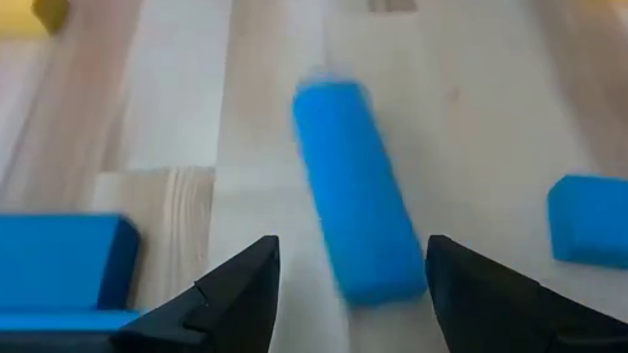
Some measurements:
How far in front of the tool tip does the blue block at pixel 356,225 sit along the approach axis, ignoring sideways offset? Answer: Around 0.9cm
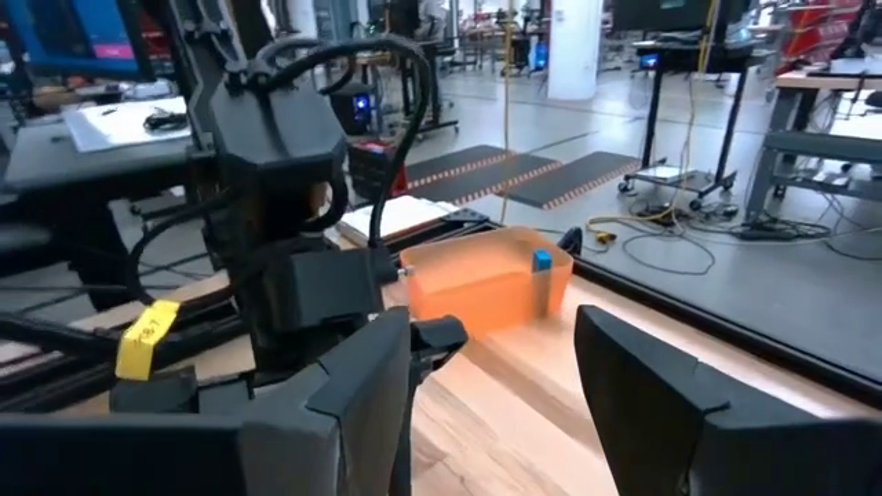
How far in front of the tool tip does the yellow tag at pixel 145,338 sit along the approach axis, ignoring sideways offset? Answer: Around 7.0cm
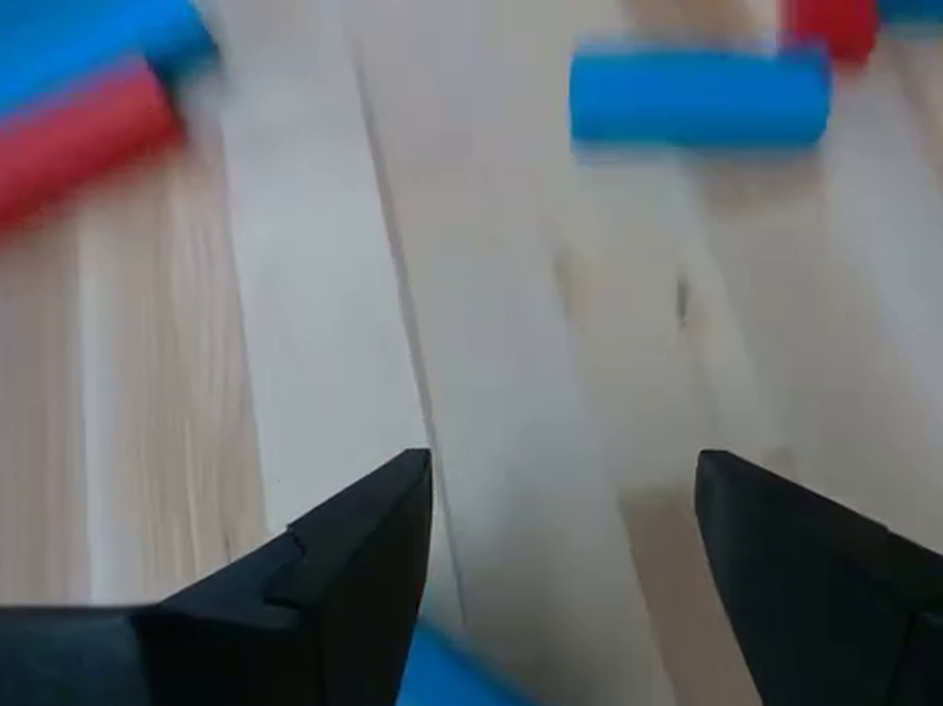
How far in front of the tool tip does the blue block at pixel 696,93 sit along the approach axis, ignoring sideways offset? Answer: Around 10.8cm
